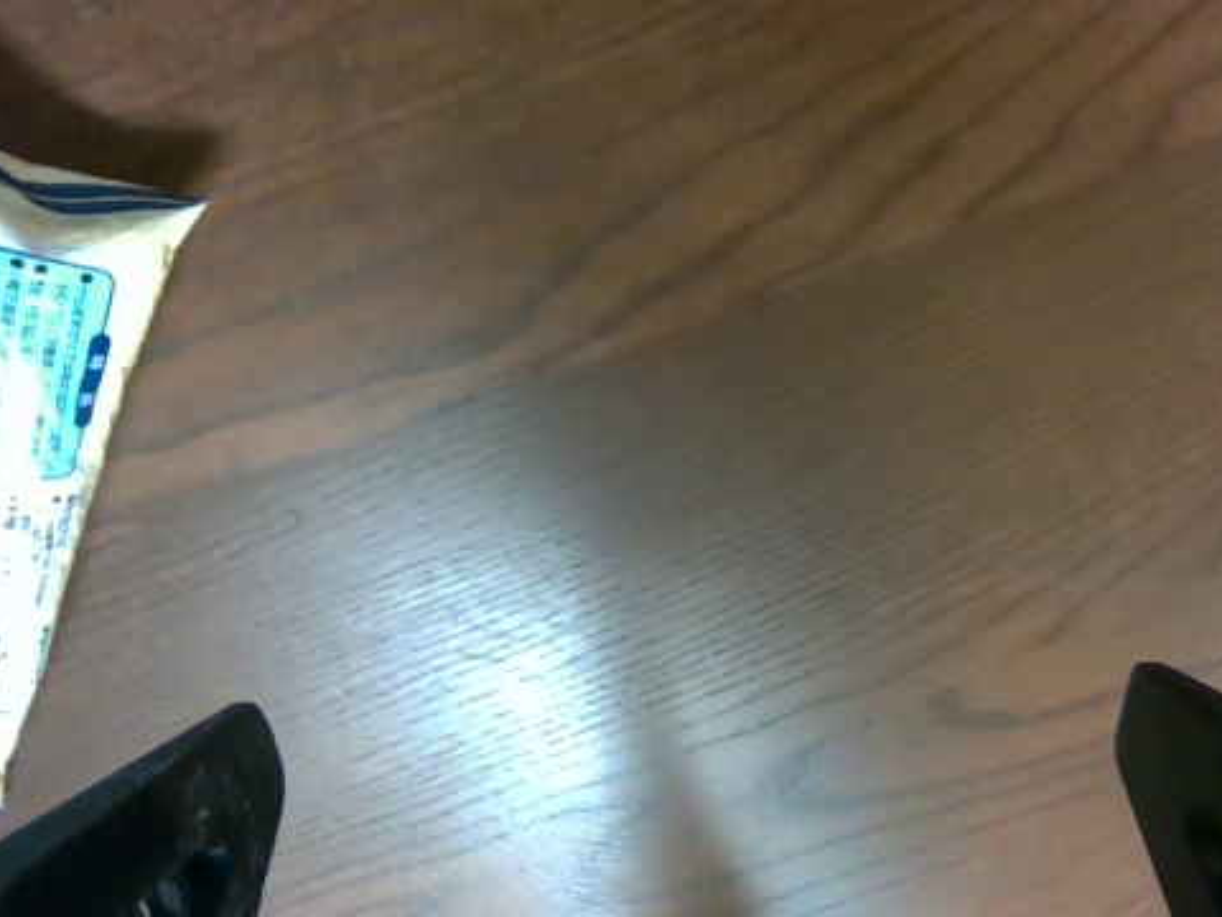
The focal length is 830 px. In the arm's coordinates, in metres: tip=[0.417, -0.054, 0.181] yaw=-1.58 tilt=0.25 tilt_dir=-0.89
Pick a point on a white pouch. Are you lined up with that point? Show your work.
White pouch: at (16, 245)
Where the gripper would land: (569, 411)
Offset right in the image ≈ -0.133 m
Offset up in the image ≈ 0.054 m
Image right, in the arm's axes = (cos(yaw), sin(yaw)) = (cos(-1.58), sin(-1.58)) = (-0.009, -1.000)
Image up, in the arm's axes = (-sin(yaw), cos(yaw)) = (1.000, -0.009)
Move = offset right · image right + offset up · image up = -0.133 · (-0.009, -1.000) + 0.054 · (1.000, -0.009) = (0.055, 0.133) m
New position = tip + move = (0.417, -0.054) + (0.055, 0.133) = (0.472, 0.079) m
Length of the move = √(0.055² + 0.133²) = 0.144 m
Lined up (within 0.02 m)? 0.144 ≥ 0.02, so no
